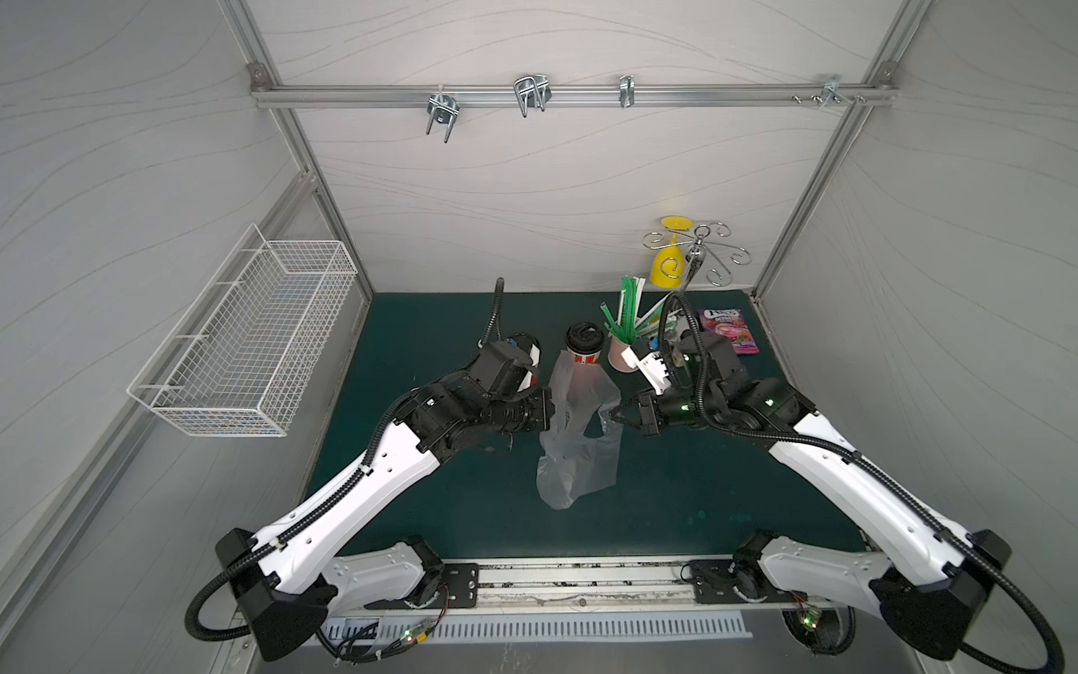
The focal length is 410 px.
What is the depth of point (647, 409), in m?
0.603
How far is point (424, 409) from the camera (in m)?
0.476
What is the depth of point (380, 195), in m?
1.012
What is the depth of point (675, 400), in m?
0.615
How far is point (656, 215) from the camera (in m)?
1.069
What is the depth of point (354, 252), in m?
1.129
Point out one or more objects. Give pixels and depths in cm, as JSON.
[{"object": "metal spiral cup stand", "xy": [699, 248], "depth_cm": 92.5}]
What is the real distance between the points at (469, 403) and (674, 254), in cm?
74.0
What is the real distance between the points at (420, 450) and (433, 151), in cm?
73.7
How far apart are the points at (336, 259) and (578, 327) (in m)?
0.500
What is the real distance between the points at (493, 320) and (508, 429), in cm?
15.8
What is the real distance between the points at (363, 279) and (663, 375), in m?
0.939
